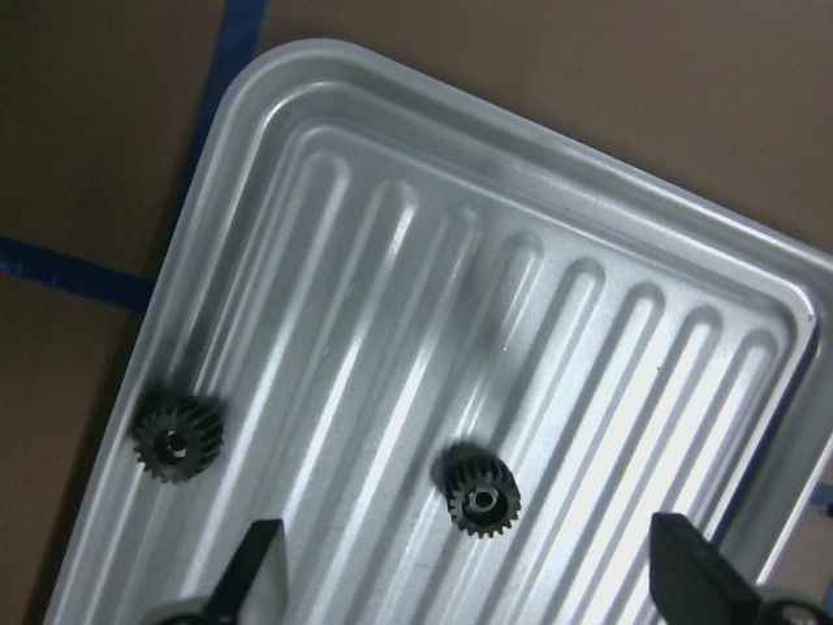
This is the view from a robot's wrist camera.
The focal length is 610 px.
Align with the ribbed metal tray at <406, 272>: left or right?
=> left
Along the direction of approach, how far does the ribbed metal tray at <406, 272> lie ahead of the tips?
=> 2.1 centimetres
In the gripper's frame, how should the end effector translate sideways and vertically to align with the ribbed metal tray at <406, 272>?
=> left by 1.5 centimetres and up by 6.7 centimetres
